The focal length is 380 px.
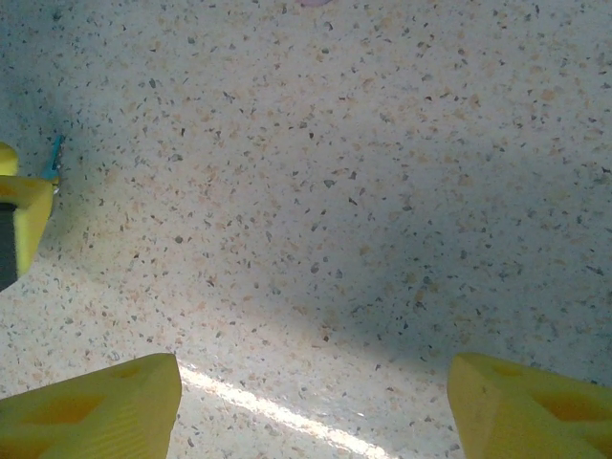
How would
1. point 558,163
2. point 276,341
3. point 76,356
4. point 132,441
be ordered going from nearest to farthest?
1. point 132,441
2. point 558,163
3. point 276,341
4. point 76,356

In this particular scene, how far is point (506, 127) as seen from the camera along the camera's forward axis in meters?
0.134

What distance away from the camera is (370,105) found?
0.481 feet

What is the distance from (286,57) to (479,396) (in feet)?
0.463

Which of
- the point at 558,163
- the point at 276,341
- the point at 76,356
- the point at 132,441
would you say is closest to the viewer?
the point at 132,441

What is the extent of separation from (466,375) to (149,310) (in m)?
0.135

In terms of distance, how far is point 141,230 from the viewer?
170 millimetres

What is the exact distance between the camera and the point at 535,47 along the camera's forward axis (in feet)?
0.436

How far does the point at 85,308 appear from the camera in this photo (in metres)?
0.176

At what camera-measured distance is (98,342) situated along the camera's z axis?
0.567 feet

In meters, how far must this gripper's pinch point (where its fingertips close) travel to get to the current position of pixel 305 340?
0.056

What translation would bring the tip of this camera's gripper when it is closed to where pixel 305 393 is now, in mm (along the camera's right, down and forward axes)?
(-2, 29, 54)

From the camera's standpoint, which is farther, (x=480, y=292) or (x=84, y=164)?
(x=84, y=164)

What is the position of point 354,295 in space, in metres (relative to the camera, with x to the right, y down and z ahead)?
(0.018, 0.024, 0.144)

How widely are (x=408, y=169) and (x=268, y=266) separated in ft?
0.221

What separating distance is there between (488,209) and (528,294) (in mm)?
32

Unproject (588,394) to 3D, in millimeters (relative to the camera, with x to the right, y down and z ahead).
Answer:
(52, 30, 68)

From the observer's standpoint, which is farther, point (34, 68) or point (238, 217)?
point (34, 68)

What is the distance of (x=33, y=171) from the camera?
188 mm

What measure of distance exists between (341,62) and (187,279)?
11.2 centimetres

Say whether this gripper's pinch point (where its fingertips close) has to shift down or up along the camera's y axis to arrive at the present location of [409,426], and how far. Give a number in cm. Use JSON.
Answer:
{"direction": "down", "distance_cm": 3.6}

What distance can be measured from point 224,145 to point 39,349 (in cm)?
13.6

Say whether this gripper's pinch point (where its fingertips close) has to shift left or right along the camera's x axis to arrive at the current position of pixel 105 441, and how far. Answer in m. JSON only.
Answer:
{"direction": "left", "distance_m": 0.036}

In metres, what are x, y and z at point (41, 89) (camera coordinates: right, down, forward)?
(-0.136, -0.074, 0.190)

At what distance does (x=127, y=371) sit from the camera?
81mm

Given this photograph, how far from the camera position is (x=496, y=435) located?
0.232 feet

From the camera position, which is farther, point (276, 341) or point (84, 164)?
point (84, 164)
